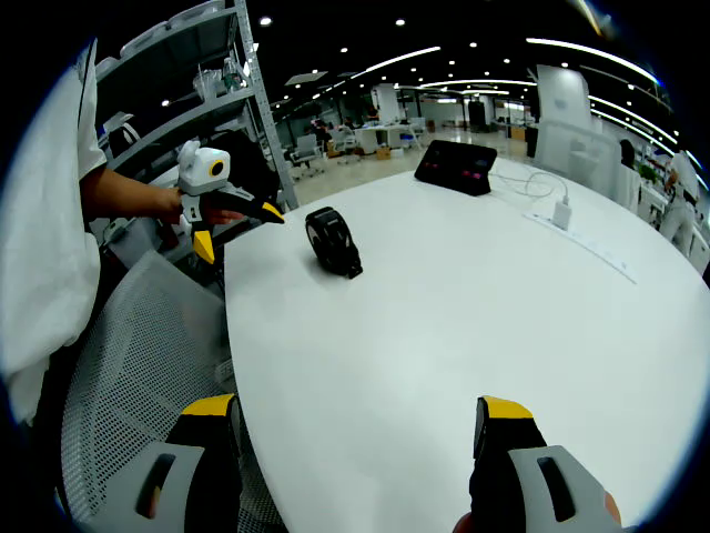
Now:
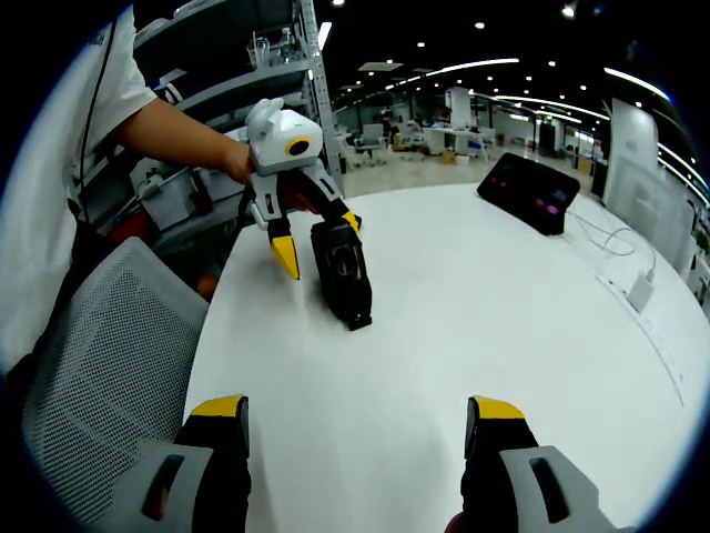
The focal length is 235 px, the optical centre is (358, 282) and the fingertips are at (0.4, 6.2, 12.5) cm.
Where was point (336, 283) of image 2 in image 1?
[334, 248]
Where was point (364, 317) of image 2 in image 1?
[356, 270]
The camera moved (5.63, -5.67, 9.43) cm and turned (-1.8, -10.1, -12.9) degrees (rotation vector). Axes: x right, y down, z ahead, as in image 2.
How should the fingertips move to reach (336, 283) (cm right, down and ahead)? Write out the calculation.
In image 1: (334, 248)
Lens distortion: small
Corrected for the turn = (334, 248) rotated by (1.8, 10.1, 12.9) degrees = (384, 241)
Disparity in x = 384 - 336 = 48 px
Pixels from centre = 384 - 358 = 26 px
Depth = (focal length * move right - pixels from centre * move ahead) / disparity = (235 * 5.63 - 26 * 9.43) / 48 = (1323.05 - 245.18) / 48 = 1077.87 / 48 = 22.5 cm
Right of the camera = (x - centre x) * depth / focal length = (336 - 358) * 22.5 / 235 = -2.1 cm
Down from the camera = (y - centre y) * depth / focal length = (283 - 282) * 22.5 / 235 = 0.1 cm
From the fingertips = (right, down, depth) - fingertips = (-2.1, 0.1, 22.5) - (0.4, 6.2, 12.5) = (-2.5, -6.1, 10.0) cm
Would the fingertips close on that exact spot? no
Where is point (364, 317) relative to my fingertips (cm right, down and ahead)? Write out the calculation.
In image 1: (356, 270)
Lens distortion: small
Corrected for the turn = (356, 270) rotated by (1.8, 10.1, 12.9) degrees = (401, 267)
Disparity in y = 267 - 317 = -50 px
Pixels from centre = 267 - 282 = -15 px
Depth = (focal length * move down - pixels from centre * move ahead) / disparity = (235 * (-5.67) - (-15) * 9.43) / (-50) = (-1332.45 - (-141.45)) / (-50) = -1191 / (-50) = 23.8 cm
Right of the camera = (x - centre x) * depth / focal length = (364 - 358) * 23.8 / 235 = 0.6 cm
Down from the camera = (y - centre y) * depth / focal length = (317 - 282) * 23.8 / 235 = 3.5 cm
From the fingertips = (right, down, depth) - fingertips = (0.6, 3.5, 23.8) - (0.4, 6.2, 12.5) = (0.2, -2.7, 11.3) cm
Would the fingertips close on that exact spot? no
